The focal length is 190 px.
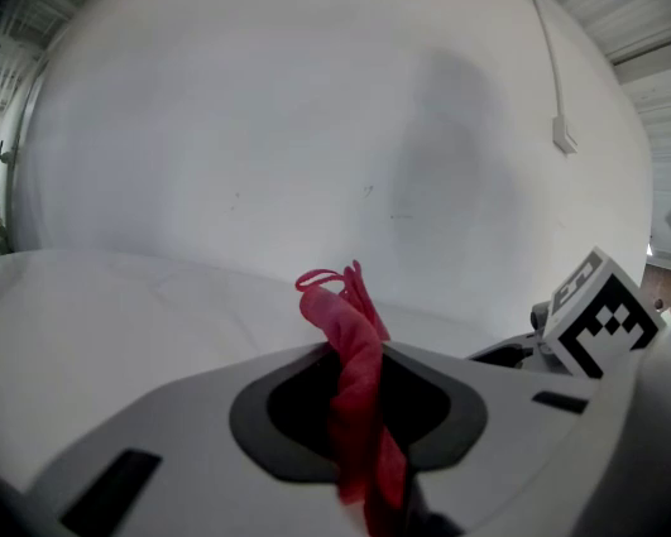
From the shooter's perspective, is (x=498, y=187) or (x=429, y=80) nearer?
(x=429, y=80)

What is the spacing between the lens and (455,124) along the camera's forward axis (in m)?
0.28

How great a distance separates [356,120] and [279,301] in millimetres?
350

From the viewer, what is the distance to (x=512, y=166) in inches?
11.54

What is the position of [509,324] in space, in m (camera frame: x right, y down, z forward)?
(0.463, 0.162, 0.389)

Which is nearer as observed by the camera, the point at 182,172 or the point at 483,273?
the point at 182,172

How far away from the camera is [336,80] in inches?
10.36

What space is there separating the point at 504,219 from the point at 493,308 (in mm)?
220

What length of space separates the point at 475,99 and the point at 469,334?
20.99 inches

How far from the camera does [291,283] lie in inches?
14.40

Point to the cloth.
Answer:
(358, 356)

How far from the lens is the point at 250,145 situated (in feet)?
0.98

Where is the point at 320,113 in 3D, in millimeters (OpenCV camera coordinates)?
(-33, -282, 283)

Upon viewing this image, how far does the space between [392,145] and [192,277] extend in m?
0.43

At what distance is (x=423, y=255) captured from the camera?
13.76 inches

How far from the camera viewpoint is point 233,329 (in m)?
0.23

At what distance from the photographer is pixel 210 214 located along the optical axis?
1.088 feet
